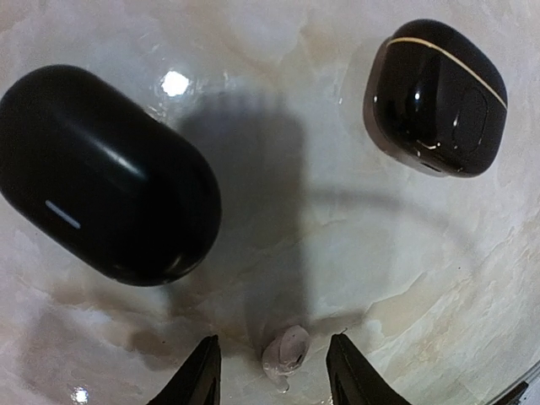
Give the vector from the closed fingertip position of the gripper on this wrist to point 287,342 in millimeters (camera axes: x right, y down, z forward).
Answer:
(4, -2, 1)

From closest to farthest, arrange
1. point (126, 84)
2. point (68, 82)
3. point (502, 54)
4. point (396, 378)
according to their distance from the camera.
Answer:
point (68, 82), point (126, 84), point (502, 54), point (396, 378)

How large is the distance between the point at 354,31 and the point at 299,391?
0.145 meters

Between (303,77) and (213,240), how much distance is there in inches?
2.05

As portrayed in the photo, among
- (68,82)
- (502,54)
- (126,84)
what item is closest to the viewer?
(68,82)

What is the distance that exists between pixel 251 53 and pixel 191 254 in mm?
56

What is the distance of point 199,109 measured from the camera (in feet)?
0.244

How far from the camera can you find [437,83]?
0.065 metres

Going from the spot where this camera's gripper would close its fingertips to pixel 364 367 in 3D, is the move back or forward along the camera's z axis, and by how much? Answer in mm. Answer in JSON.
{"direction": "back", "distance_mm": 25}

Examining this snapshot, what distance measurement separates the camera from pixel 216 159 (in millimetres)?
79

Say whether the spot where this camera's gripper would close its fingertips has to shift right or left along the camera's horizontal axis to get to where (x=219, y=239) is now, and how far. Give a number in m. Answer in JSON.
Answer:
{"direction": "left", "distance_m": 0.017}

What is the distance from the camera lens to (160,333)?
0.291ft

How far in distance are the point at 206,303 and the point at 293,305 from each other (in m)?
0.030

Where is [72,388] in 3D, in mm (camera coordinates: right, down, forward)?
(-88, 82, 87)

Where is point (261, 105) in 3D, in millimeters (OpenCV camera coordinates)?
(-3, -27, 78)

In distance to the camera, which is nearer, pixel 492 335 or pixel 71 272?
pixel 71 272

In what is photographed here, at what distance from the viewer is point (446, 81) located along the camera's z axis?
0.064 m

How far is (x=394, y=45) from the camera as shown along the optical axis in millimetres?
69

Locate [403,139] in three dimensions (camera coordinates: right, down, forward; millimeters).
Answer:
(38, -18, 75)

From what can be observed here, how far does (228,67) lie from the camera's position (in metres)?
0.073

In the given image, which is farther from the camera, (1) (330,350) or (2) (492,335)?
(2) (492,335)

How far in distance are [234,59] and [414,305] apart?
121 millimetres

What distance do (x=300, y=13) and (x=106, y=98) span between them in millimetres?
59

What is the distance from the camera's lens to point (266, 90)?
7.7 centimetres

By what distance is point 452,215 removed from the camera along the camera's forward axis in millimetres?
105

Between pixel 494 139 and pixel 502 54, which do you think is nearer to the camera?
pixel 494 139

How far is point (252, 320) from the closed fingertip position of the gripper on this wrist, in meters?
0.014
